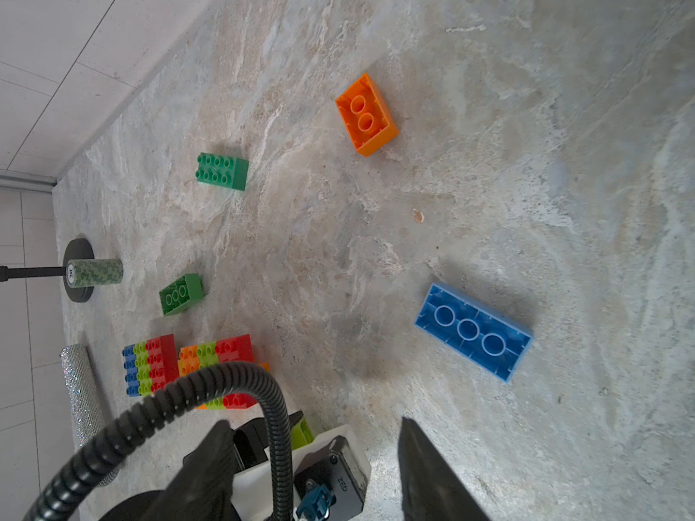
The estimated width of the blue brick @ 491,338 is 3.3 centimeters.
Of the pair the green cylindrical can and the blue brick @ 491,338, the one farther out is the green cylindrical can.
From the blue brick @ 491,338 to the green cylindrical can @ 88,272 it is 55.2 centimeters.
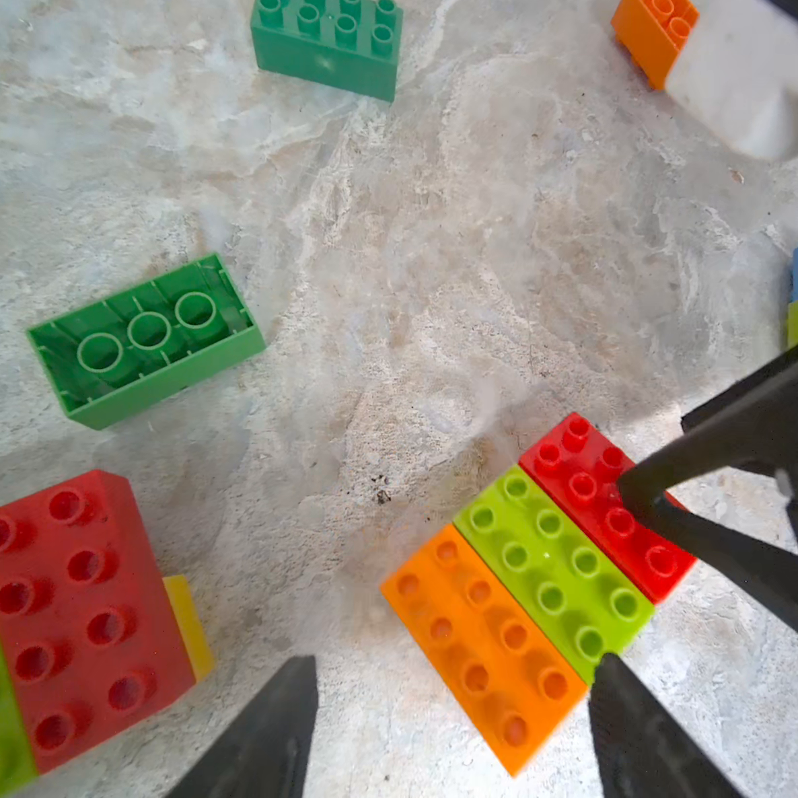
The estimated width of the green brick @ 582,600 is 2.9 centimeters.
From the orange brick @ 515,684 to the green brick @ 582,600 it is 3.1 centimeters.
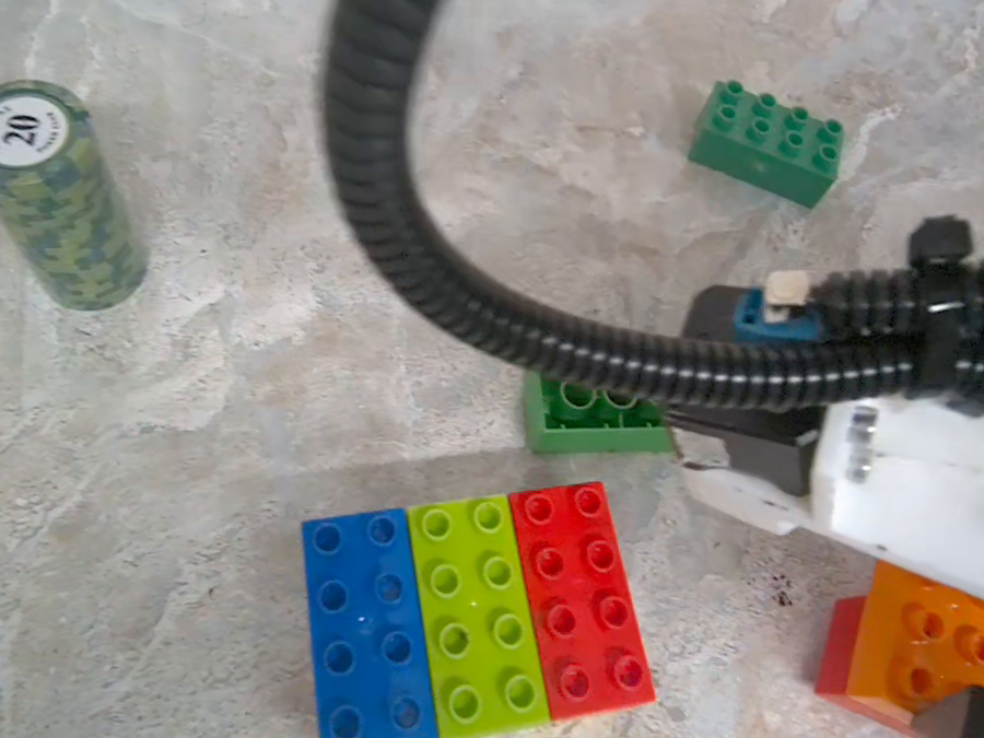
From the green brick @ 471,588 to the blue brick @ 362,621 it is 3.2 centimeters.
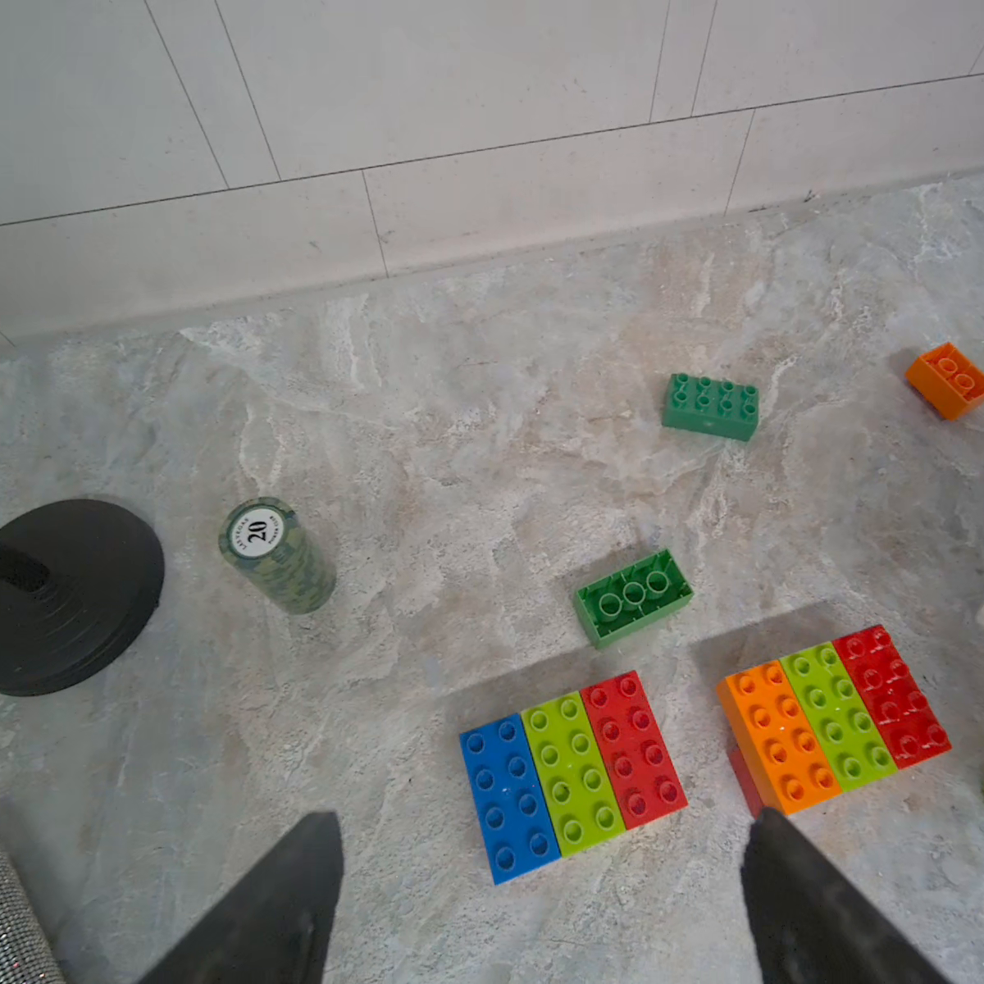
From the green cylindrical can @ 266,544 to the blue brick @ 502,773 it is 15.8 centimeters.
